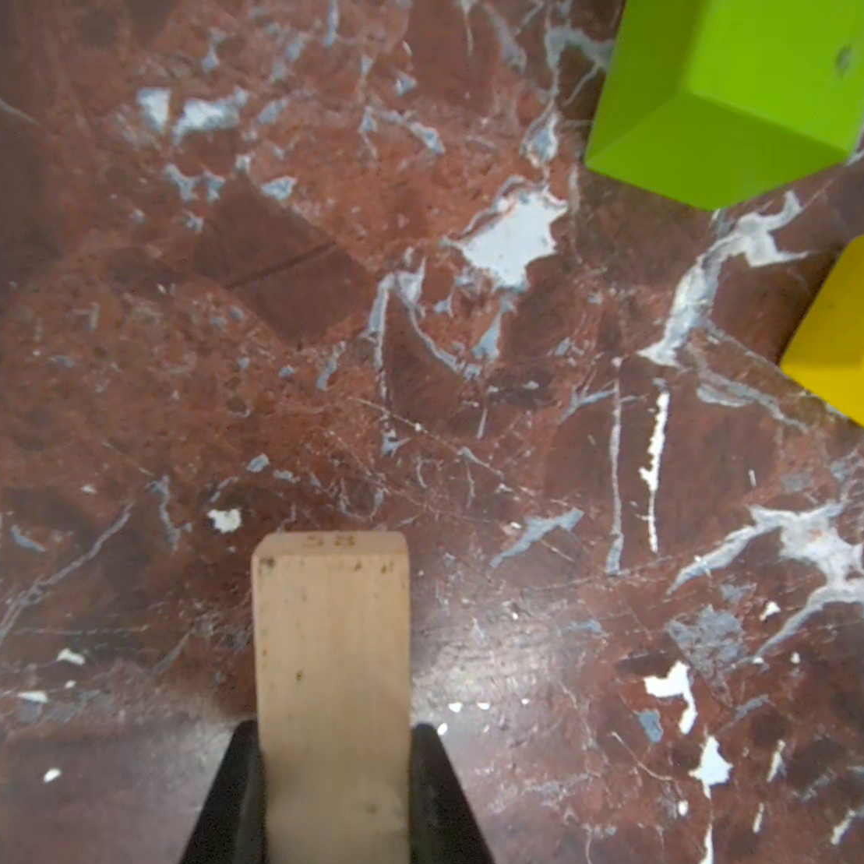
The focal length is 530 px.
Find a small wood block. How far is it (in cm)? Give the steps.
Position in the image: (328, 580)
Edge pixels: (258, 731), (409, 730)
Span in the image = √((409 - 258)² + (731 - 730)²) = 151 px
Real span ≈ 2.4 cm
Depth = focal length · real span / span in the image = 530 · 2.4 / 151 = 8.4 cm
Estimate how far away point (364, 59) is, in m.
0.10
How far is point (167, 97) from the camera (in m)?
0.10
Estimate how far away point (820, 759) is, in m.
0.13
